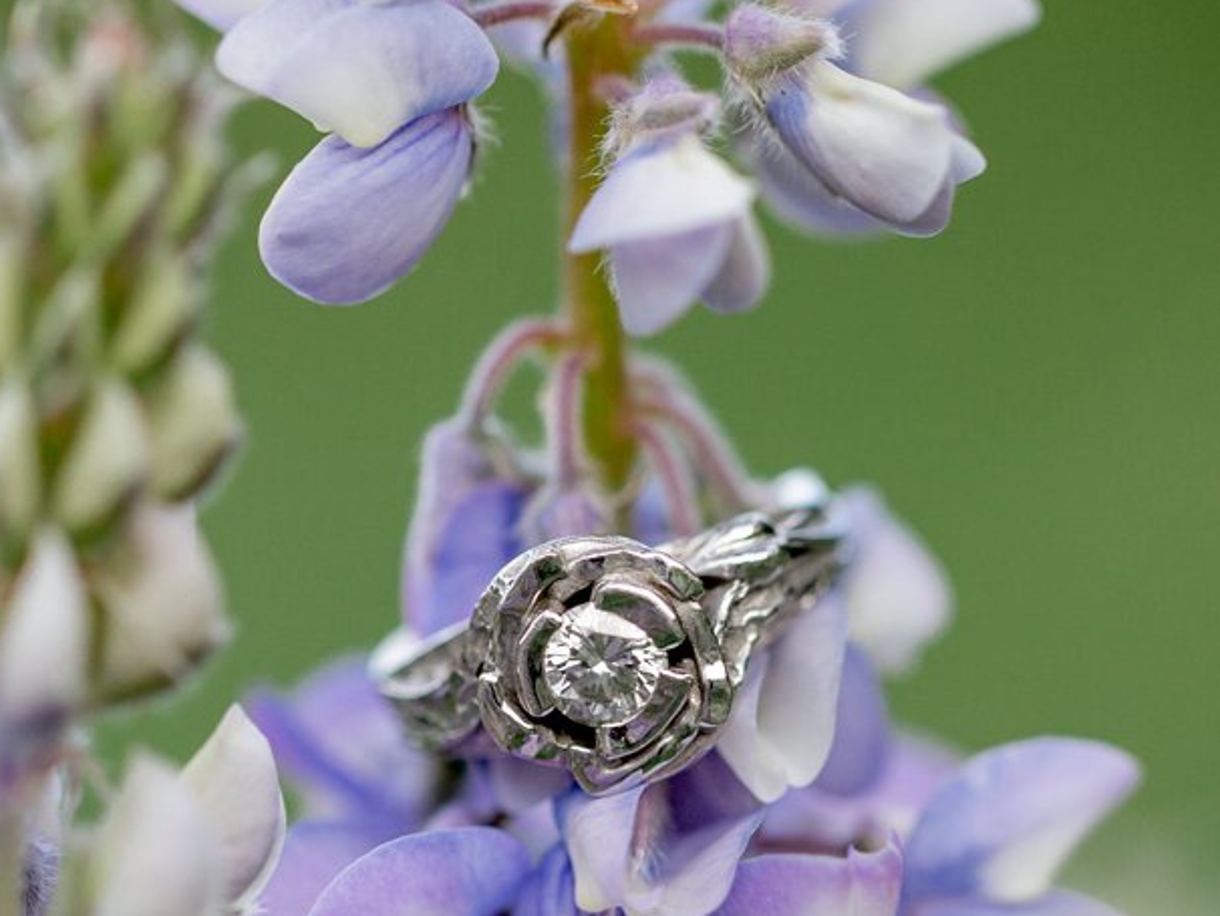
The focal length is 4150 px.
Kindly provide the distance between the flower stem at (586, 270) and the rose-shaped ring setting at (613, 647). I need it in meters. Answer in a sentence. The 3D distance between the flower stem at (586, 270) and the rose-shaped ring setting at (613, 647) comes to 0.018 m.
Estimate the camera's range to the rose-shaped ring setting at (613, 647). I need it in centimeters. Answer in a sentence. The rose-shaped ring setting at (613, 647) is at a depth of 18.0 cm.
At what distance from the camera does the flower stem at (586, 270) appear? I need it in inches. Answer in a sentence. Seen from the camera, the flower stem at (586, 270) lies at a depth of 7.3 in.
